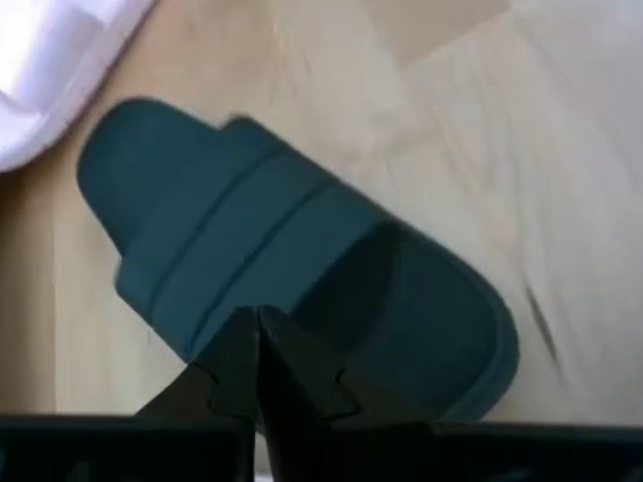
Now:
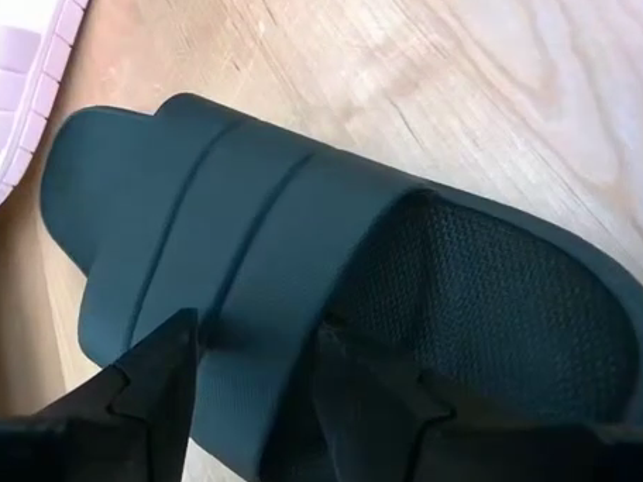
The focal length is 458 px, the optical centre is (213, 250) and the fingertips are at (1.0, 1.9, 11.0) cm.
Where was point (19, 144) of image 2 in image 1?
[60, 111]
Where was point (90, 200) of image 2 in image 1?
[129, 176]
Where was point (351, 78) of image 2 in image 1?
[360, 133]
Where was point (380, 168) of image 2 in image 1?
[370, 204]
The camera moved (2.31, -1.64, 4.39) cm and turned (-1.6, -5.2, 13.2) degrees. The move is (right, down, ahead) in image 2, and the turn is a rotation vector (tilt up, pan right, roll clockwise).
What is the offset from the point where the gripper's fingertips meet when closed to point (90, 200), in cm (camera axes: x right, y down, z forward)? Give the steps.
Same point in image 1: (129, 176)
Lens distortion: small
Corrected for the turn = (129, 176) rotated by (1.6, 5.2, -13.2) degrees = (155, 180)
Shift in x = 155 − 90 = 65 px
Pixels from centre = 155 − 213 = -58 px
Depth = (focal length × move right − pixels from centre × move ahead) / shift = (458 × 2.31 − (-58) × 4.39) / 65 = (1057.98 − (-254.62)) / 65 = 1312.6 / 65 = 20.2 cm
Right of the camera = (x − centre x) × depth / focal length = (90 − 213) × 20.2 / 458 = -5.4 cm
Down from the camera = (y − centre y) × depth / focal length = (200 − 250) × 20.2 / 458 = -2.2 cm
Offset = (right, down, depth) − fingertips = (-5.4, -2.2, 20.2) − (1.0, 1.9, 11.0) = (-6.4, -4.1, 9.2) cm
Would the fingertips close on that exact spot? no
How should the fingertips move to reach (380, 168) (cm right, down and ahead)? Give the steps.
Same point in image 1: (370, 204)
Lens distortion: small
Corrected for the turn = (370, 204) rotated by (1.6, 5.2, -13.2) degrees = (402, 148)
Shift in x = 402 − 380 = 22 px
Pixels from centre = 402 − 213 = 189 px
Depth = (focal length × move right − pixels from centre × move ahead) / shift = (458 × 2.31 − 189 × 4.39) / 22 = (1057.98 − 829.71) / 22 = 228.27 / 22 = 10.4 cm
Right of the camera = (x − centre x) × depth / focal length = (380 − 213) × 10.4 / 458 = 3.8 cm
Down from the camera = (y − centre y) × depth / focal length = (168 − 250) × 10.4 / 458 = -1.9 cm
Offset = (right, down, depth) − fingertips = (3.8, -1.9, 10.4) − (1.0, 1.9, 11.0) = (2.8, -3.8, -0.6) cm
Would the fingertips close on that exact spot? no
